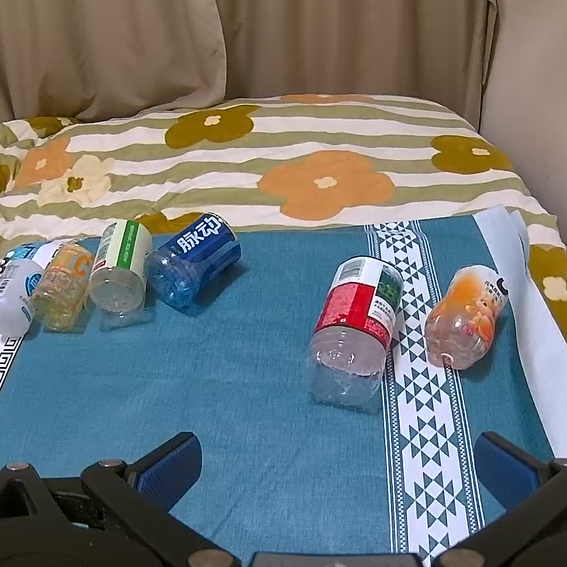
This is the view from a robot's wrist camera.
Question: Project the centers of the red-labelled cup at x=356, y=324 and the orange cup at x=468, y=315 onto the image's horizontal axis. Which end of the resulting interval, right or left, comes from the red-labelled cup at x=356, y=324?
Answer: left

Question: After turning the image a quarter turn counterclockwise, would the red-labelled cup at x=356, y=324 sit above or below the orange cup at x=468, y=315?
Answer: below

